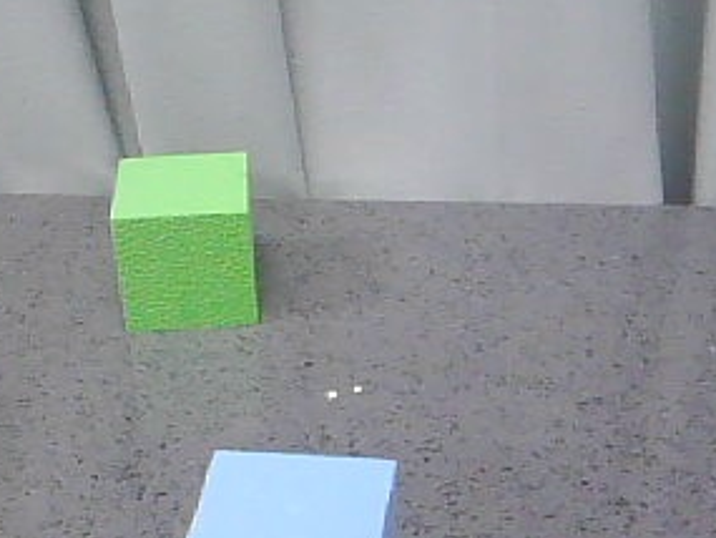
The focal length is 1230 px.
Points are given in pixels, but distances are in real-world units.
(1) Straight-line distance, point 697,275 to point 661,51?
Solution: 12.5 cm.
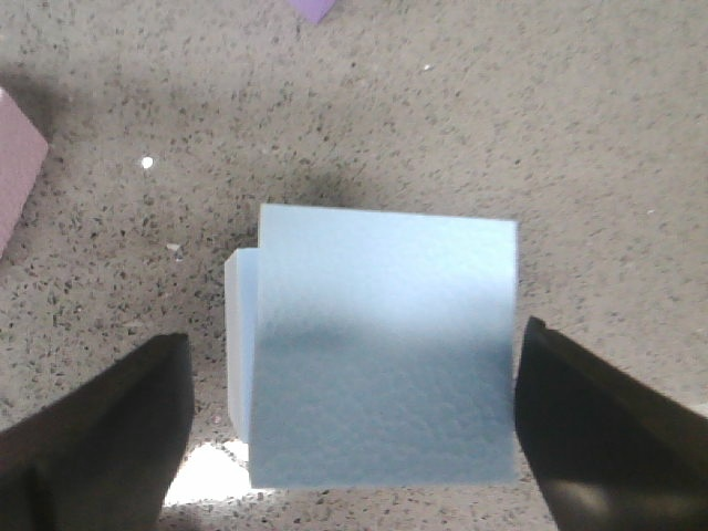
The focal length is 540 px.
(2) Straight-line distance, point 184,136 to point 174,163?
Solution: 1.2 cm.
